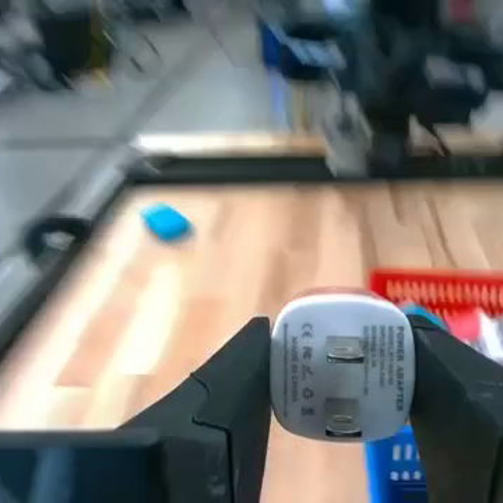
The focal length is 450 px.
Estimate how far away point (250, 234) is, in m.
0.53
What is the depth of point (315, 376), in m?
0.09
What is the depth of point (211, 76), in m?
3.75
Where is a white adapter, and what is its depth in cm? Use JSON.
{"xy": [343, 366], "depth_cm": 9.0}
